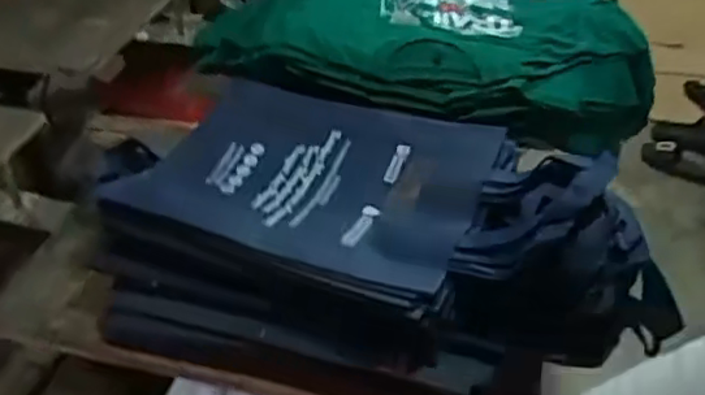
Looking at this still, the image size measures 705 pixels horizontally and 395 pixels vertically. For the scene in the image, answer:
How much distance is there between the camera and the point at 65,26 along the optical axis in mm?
1386

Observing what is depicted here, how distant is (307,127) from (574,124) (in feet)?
1.234

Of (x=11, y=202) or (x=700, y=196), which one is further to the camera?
(x=700, y=196)

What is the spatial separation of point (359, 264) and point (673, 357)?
384 mm

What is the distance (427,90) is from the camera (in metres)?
1.059

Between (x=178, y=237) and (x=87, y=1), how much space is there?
2.522 feet

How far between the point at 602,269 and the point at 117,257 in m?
0.517

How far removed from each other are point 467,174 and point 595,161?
154 mm

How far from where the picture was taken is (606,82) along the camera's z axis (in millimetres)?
1063

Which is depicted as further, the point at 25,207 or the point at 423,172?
the point at 25,207

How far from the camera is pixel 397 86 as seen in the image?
1056 millimetres

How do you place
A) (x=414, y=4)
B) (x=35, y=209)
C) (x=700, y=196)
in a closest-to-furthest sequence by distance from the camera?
(x=35, y=209), (x=414, y=4), (x=700, y=196)

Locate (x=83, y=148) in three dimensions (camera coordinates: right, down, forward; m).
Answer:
(-0.682, -0.124, 1.867)

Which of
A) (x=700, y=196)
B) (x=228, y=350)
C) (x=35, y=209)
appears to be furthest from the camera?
(x=700, y=196)

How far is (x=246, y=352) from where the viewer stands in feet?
2.410

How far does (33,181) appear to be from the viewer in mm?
1910

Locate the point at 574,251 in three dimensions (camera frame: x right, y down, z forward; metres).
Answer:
(0.215, 0.052, 0.714)

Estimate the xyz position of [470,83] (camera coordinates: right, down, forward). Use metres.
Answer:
(0.166, -0.161, 1.039)

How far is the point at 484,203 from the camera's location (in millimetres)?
808

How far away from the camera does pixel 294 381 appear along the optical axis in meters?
0.725

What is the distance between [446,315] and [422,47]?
1.629ft

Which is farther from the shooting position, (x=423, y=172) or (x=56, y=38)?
(x=56, y=38)

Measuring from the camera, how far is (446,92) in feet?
3.465
